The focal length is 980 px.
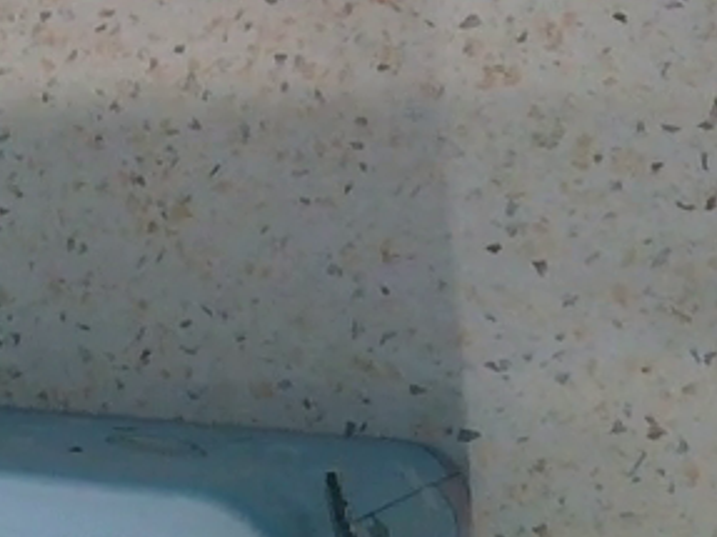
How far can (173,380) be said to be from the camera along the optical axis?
7.37 inches

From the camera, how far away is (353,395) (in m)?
0.175

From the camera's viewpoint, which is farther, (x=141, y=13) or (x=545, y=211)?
(x=141, y=13)

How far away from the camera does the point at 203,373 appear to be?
0.185 m

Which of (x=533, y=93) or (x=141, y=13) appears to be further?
(x=141, y=13)

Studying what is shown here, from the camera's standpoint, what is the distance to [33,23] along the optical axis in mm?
205

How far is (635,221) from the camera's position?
0.525 feet

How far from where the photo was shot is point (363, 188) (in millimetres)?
177

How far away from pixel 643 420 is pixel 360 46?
3.25 inches

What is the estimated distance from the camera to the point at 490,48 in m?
0.170

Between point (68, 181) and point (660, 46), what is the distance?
4.60 inches

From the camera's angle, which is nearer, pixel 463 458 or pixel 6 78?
pixel 463 458

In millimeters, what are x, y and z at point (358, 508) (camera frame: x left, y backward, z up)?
(0, -124, -30)

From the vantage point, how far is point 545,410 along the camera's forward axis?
163mm

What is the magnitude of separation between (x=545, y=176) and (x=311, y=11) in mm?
55

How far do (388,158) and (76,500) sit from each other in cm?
8.7

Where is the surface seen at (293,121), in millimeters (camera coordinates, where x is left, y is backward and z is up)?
(12, -182, 28)

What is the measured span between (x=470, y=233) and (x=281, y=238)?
0.118 ft

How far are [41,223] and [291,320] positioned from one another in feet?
0.194

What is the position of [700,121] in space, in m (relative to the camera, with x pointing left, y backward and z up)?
(-0.056, -0.158, 0.024)

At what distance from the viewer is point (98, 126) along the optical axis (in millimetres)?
197
